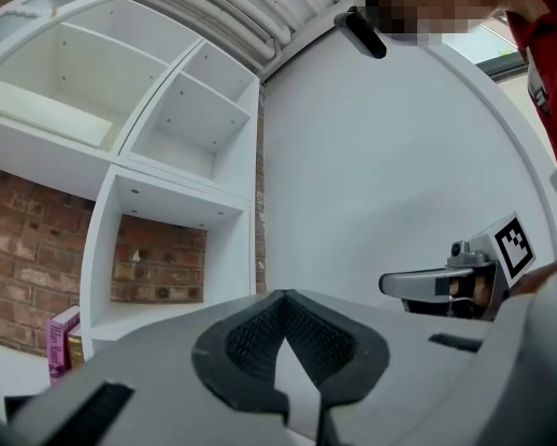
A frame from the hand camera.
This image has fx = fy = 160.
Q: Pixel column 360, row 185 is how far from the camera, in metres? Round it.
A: Estimated at 0.54 metres.
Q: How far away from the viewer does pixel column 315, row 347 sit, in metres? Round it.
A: Maybe 0.07 metres.
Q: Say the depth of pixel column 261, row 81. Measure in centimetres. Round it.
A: The depth is 119 centimetres.
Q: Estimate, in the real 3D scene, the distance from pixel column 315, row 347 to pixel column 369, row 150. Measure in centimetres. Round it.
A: Close to 66 centimetres.
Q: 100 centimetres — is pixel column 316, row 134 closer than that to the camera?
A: Yes.
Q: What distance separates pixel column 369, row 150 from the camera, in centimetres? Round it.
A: Maybe 54 centimetres.
